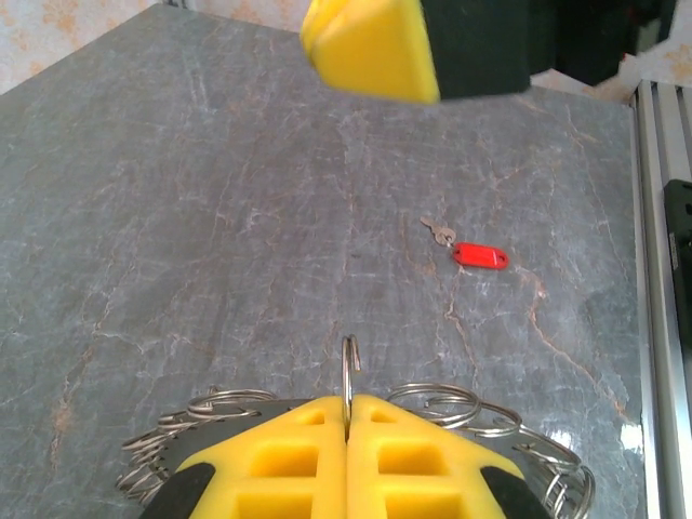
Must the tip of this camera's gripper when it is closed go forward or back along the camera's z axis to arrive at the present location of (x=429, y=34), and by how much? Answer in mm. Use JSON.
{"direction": "forward", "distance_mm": 24}

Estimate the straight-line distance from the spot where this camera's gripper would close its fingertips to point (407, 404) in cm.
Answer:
21.0

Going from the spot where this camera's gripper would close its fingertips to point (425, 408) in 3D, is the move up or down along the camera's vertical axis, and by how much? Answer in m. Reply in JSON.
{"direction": "down", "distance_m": 0.065}

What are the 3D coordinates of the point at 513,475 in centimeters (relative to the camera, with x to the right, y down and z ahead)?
(2.5, 3.1, 6.1)

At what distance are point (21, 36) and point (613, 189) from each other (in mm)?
707

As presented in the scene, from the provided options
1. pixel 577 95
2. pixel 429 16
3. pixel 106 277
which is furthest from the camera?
pixel 577 95

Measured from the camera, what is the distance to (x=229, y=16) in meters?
0.719

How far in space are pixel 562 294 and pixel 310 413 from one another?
0.323 meters

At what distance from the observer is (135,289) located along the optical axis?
33.7cm

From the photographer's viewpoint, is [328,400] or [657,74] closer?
[328,400]

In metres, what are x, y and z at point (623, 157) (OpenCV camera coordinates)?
(0.309, -0.113, 0.460)

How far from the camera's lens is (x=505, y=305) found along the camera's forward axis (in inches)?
13.29

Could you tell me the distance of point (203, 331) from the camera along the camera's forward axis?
0.316 meters

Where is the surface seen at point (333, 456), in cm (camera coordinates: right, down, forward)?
(-0.1, 3.1, 6.7)

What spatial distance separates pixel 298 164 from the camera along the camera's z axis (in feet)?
1.430

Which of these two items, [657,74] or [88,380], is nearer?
[88,380]

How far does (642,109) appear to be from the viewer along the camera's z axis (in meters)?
0.516

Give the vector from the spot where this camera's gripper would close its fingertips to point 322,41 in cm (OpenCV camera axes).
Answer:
(-0.7, -10.2, 3.6)

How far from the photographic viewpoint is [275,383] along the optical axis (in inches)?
11.54

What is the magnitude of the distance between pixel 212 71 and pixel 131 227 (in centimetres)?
27.1

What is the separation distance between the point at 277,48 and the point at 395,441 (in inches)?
24.33

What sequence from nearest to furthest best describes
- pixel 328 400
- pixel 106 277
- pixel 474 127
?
pixel 328 400 < pixel 106 277 < pixel 474 127

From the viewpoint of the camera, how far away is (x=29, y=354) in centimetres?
30.1

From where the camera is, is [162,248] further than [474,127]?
No

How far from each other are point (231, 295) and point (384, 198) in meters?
0.171

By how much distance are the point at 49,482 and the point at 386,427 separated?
0.897 ft

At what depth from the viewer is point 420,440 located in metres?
0.071
